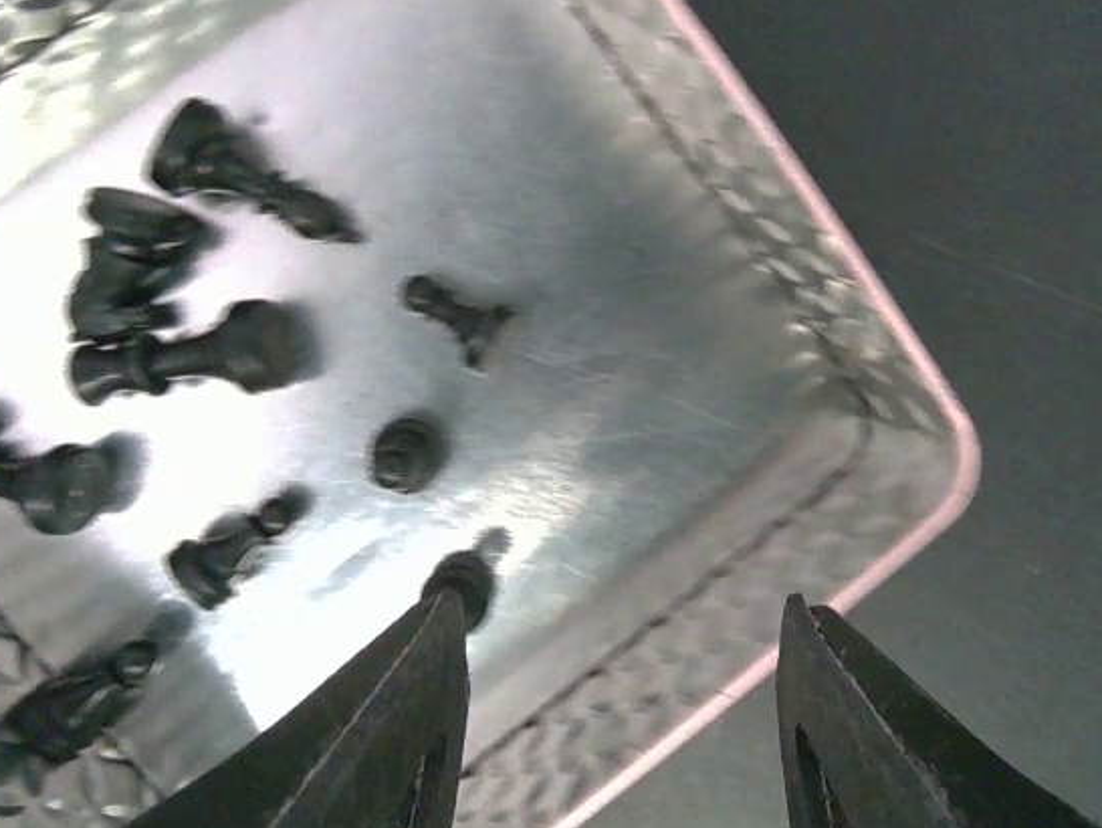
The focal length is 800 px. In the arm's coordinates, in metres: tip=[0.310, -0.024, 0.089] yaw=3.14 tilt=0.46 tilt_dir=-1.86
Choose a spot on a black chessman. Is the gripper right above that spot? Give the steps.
Black chessman: at (202, 154)
Spot straight below the gripper: (579, 523)
Gap right in the picture ≈ -0.070 m
Gap up in the picture ≈ 0.073 m
Picture right, in the arm's axes = (cos(yaw), sin(yaw)) = (cos(3.14), sin(3.14)) = (-1.000, 0.002)
Picture up, in the arm's axes = (-sin(yaw), cos(yaw)) = (-0.002, -1.000)
Move = gap right × picture right + gap up × picture up = -0.070 × (-1.000, 0.002) + 0.073 × (-0.002, -1.000) = (0.070, -0.073) m
Goal = tip + move = (0.310, -0.024) + (0.070, -0.073) = (0.380, -0.097) m
Length of the move = √(0.070² + (-0.073)²) = 0.101 m
Lined up (within 0.02 m)? 0.101 ≥ 0.02, so no
